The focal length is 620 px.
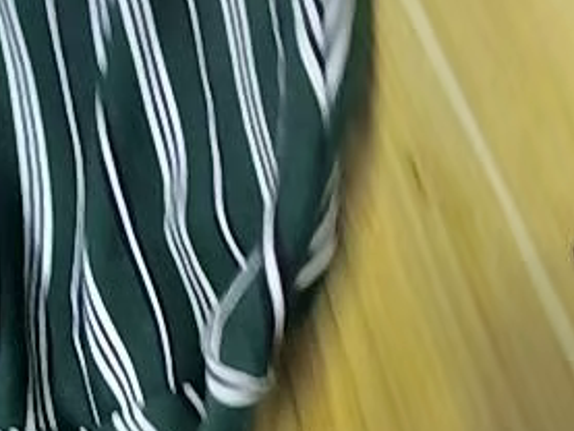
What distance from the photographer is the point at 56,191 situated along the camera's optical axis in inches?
8.27

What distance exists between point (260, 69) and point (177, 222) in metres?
0.049

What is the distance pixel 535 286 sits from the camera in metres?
0.122

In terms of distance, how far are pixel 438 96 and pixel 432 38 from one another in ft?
0.048

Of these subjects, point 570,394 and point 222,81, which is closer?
point 570,394

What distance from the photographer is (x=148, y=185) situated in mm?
186

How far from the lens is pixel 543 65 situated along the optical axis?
127 millimetres

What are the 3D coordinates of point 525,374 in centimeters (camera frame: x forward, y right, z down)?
(12.1, 4.4, 2.9)

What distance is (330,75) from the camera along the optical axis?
0.146 meters

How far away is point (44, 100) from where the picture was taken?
0.725 ft

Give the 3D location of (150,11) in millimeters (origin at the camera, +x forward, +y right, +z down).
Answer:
(197, -44, -66)

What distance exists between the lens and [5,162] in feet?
0.729

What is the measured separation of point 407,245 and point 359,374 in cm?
3.1

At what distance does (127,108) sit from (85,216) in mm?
37

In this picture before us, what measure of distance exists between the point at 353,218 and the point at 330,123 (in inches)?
0.94

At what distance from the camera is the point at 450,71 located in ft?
0.462

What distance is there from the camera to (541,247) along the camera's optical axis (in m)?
0.122

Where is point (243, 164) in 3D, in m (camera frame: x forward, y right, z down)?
(0.165, -0.012, -0.014)

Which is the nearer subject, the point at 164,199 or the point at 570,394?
the point at 570,394

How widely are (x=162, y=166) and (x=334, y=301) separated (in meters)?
0.067
